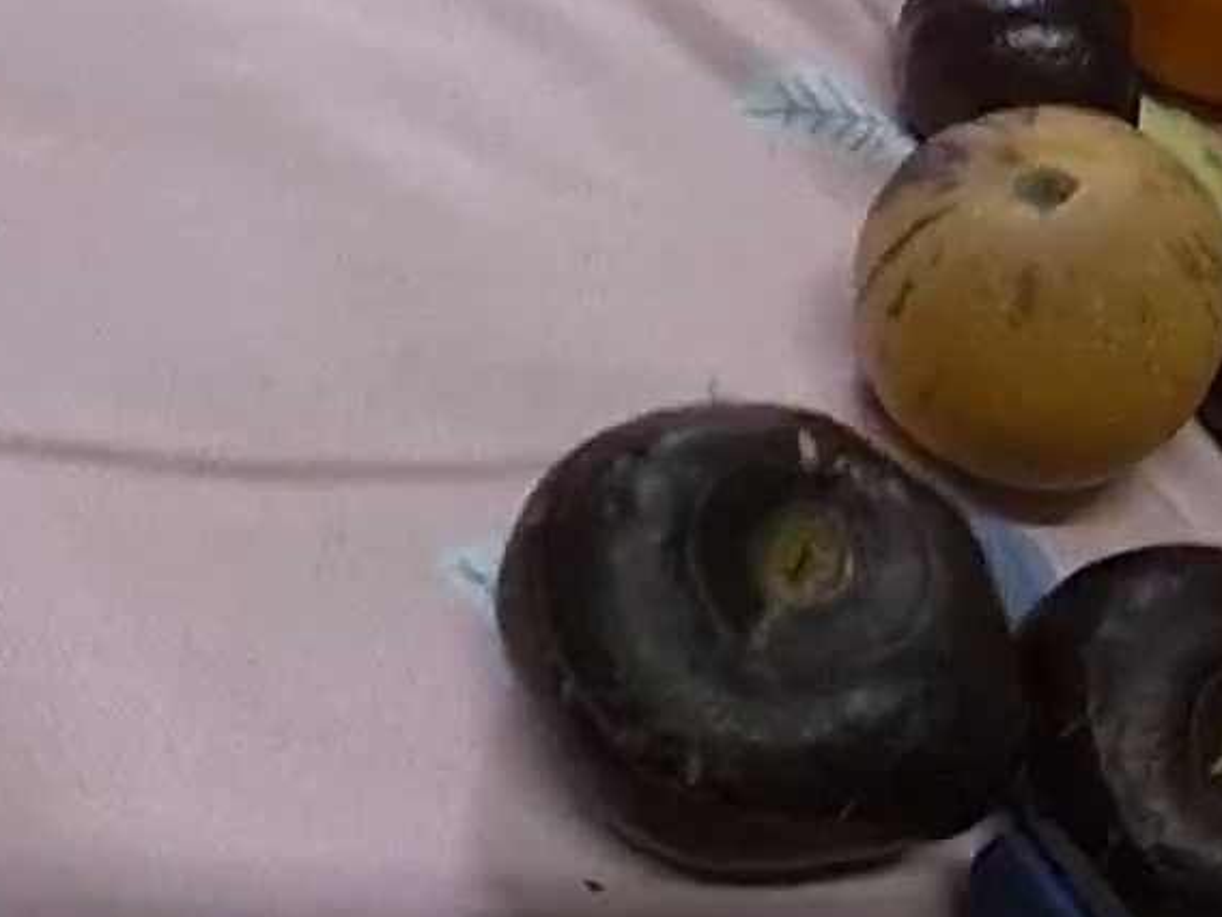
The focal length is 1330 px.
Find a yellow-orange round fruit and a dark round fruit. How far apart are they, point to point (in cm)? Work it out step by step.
Yellow-orange round fruit: at (1046, 272), depth: about 11.7 cm
Dark round fruit: at (747, 623), depth: about 10.7 cm
Offset across the image: about 4.6 cm
Depth offset = 11.7 - 10.7 = 1.0 cm
Distance = sqrt(offset across the image^2 + depth offset^2) = sqrt(4.6^2 + 1.0^2) = 4.7 cm
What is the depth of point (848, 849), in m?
0.105
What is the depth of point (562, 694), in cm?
10.9
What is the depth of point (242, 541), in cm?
13.2
